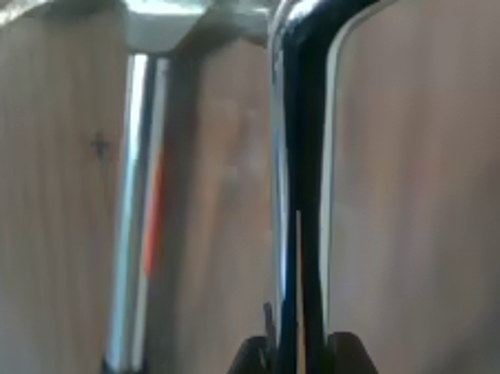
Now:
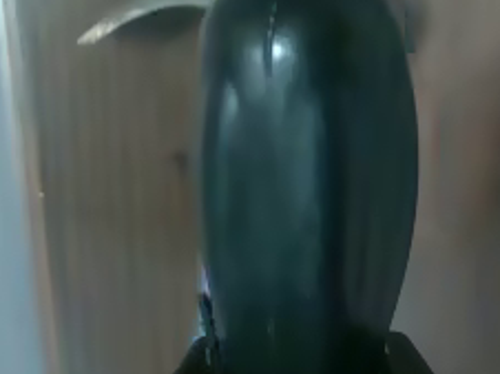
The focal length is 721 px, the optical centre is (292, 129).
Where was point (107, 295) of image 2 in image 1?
[26, 276]
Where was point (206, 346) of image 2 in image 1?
on the gripper
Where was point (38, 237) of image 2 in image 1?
out of view
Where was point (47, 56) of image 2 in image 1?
out of view
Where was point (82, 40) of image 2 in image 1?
out of view
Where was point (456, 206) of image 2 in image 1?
[371, 186]
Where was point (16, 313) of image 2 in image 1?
out of view
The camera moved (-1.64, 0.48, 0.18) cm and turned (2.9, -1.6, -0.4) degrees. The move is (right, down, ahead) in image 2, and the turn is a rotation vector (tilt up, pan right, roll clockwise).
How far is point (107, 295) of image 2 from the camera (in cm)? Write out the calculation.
Same point in image 1: (26, 276)
Lens distortion: small
With the camera's turn undone = (26, 276) rotated by (-2.9, 1.6, 0.4) degrees = (45, 311)
Shift in x = 45 - 107 = -62 px
Pixels from centre = 45 - 292 = -247 px
Depth = (focal length * move right - pixels from centre * move ahead) / shift = (721 * (-1.64) - (-247) * 0.18) / (-62) = (-1182.44 - (-44.46)) / (-62) = -1137.98 / (-62) = 18.4 cm
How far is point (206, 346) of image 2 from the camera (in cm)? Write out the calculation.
Same point in image 1: it moves with the camera, so can't triangulate
Estimated depth ≈ 8.8 cm
